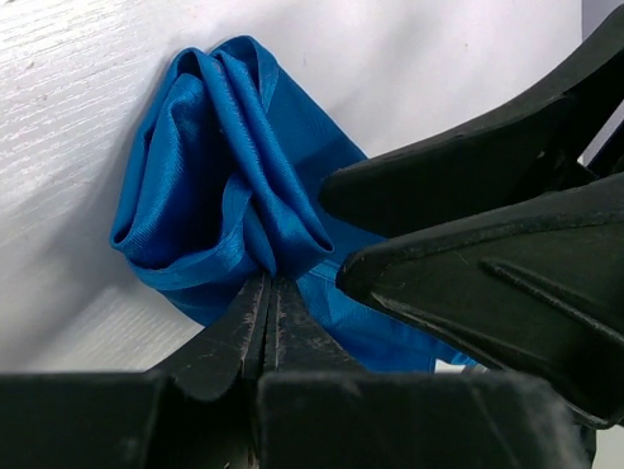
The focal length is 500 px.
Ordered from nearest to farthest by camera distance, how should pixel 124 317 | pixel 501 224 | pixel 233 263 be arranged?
pixel 501 224 → pixel 233 263 → pixel 124 317

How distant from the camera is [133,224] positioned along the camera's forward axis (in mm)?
141

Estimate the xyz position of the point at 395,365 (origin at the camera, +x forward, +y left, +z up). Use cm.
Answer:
(24.2, -4.0, -6.3)

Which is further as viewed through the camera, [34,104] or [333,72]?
[333,72]

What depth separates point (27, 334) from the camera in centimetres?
14.1

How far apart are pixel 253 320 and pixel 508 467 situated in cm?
7.7

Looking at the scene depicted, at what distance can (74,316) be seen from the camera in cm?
15.2

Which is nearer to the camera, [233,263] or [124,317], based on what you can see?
[233,263]

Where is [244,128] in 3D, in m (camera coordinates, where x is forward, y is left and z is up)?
(0.152, 0.021, 0.033)

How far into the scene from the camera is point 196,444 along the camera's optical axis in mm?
49

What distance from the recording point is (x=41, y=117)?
136 mm

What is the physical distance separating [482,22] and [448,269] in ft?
0.956

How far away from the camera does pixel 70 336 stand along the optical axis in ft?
0.497

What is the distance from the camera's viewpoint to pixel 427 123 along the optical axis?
1.012ft

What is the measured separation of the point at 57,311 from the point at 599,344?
15.2cm

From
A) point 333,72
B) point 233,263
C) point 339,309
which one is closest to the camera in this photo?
point 233,263

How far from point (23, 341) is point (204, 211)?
6.6cm

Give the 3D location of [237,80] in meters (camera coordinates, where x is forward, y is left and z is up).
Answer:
(0.158, 0.024, 0.050)

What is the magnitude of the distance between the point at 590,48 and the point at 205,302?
0.493ft

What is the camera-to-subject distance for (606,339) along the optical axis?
0.129 metres

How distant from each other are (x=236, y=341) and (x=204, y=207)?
76mm

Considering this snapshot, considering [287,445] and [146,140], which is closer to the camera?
[287,445]

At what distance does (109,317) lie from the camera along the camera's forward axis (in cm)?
16.1
